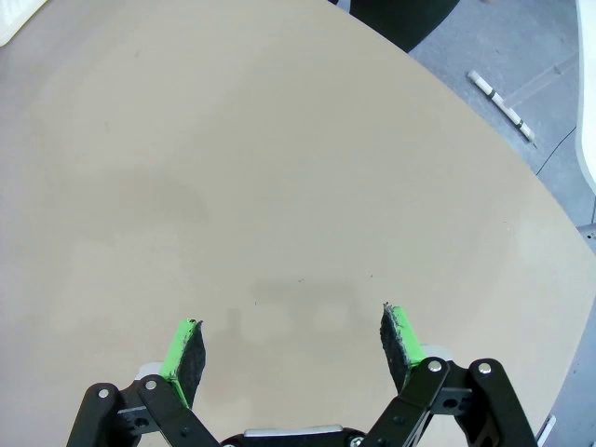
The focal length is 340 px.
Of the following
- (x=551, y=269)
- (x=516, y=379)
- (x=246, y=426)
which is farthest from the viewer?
(x=551, y=269)

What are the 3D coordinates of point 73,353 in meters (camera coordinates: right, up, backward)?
(-0.189, -0.105, -0.227)

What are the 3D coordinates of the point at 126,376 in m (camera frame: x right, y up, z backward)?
(-0.139, -0.121, -0.233)

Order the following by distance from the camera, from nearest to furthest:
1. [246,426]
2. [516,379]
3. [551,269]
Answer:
1. [246,426]
2. [516,379]
3. [551,269]

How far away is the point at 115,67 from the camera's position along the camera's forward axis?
26.8 centimetres

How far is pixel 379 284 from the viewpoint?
0.281m

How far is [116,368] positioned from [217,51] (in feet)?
0.990

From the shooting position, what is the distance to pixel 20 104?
0.802ft

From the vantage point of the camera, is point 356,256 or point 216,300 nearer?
point 216,300

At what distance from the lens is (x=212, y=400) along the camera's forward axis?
24.3 cm

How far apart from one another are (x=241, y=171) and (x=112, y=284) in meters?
0.144

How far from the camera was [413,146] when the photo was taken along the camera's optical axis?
309mm

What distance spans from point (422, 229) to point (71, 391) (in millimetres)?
352

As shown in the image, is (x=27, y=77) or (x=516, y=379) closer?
(x=27, y=77)

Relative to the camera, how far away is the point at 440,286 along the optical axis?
0.291m

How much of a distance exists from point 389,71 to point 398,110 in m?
0.049

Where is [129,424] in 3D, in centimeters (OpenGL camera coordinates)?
(-5.1, -6.0, -8.3)

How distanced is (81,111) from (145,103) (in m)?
0.067

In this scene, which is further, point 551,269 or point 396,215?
point 551,269

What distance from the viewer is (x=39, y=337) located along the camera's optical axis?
222 mm

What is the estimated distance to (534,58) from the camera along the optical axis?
1378 mm

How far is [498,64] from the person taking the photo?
1.286 meters

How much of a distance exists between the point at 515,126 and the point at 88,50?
1.577 m
